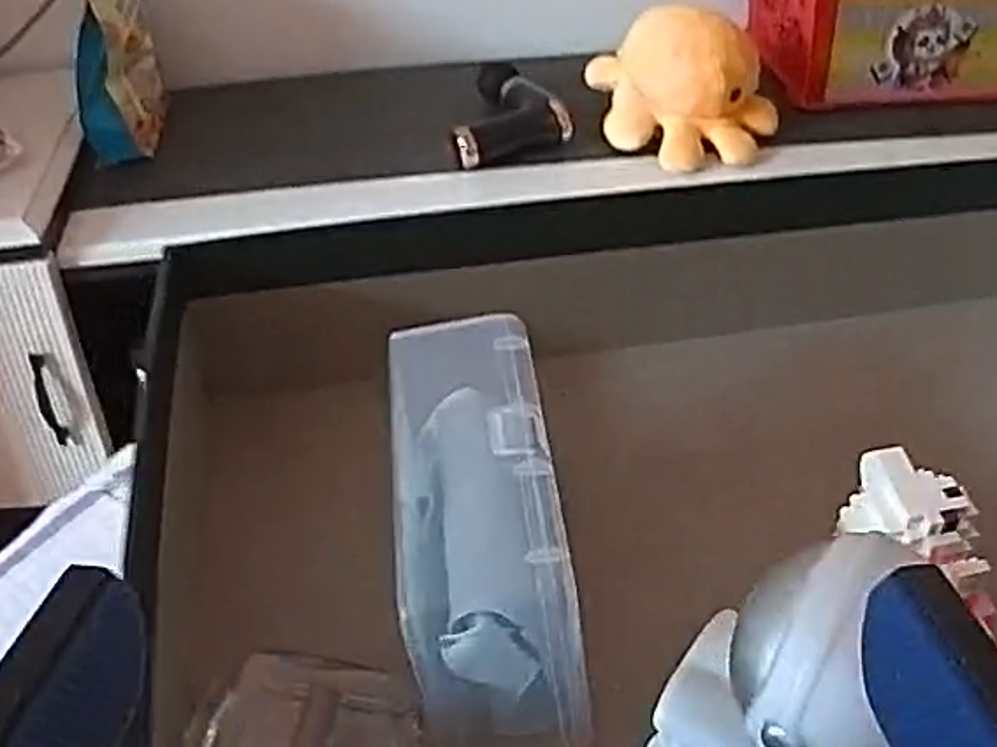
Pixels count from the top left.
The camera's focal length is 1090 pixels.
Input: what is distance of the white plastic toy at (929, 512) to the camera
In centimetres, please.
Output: 21.8 cm
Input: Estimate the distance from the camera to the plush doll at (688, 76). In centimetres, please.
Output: 106.8 cm
